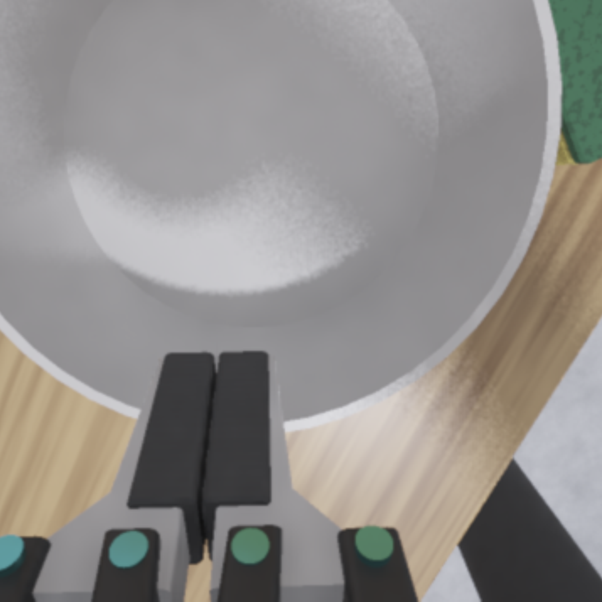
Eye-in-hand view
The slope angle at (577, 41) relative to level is 0 deg.
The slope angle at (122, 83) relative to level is 0 deg.
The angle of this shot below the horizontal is 76 deg.
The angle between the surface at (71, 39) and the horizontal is 67 deg.
